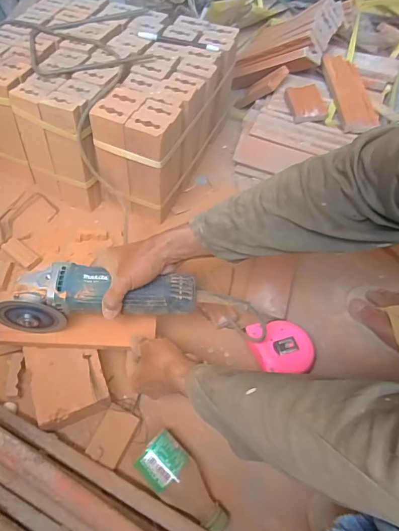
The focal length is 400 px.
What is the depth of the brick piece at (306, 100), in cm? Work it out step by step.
Opposite edges: (285, 102), (328, 102)
Actual size ≈ 8.7 cm
Size in pixels = 328 - 285 = 43 px
Distance = focal length × actual size / size in pixels = 400 × 8.7 / 43 = 80.9 cm
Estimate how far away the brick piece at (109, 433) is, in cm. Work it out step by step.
Opposite edges: (127, 410), (99, 463)
Actual size ≈ 8.2 cm
Size in pixels = √((127 - 99)² + (463 - 410)²) = 60 px
Distance = focal length × actual size / size in pixels = 400 × 8.2 / 60 = 54.7 cm
